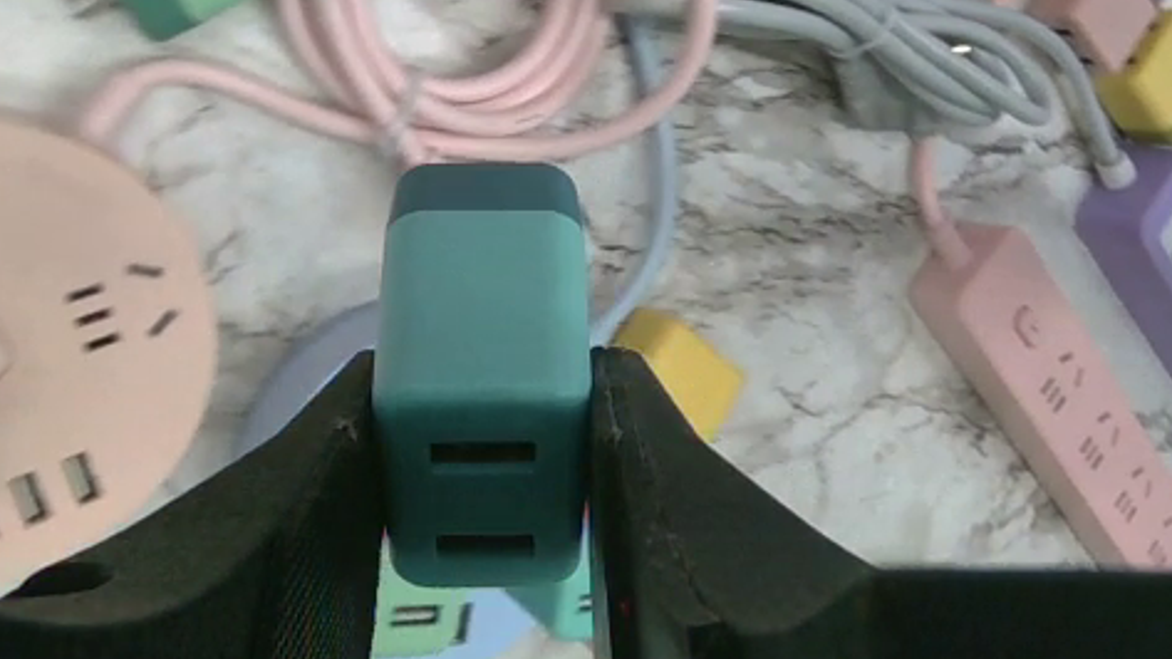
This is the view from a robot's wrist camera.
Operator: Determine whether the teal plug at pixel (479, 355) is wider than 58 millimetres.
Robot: Nope
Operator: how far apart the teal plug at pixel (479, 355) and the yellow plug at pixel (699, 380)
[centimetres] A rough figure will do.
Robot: 23 centimetres
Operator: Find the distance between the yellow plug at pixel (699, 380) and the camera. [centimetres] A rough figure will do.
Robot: 34 centimetres
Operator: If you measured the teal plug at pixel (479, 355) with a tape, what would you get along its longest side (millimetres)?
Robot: 56 millimetres
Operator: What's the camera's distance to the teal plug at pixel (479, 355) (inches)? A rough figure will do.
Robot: 5 inches
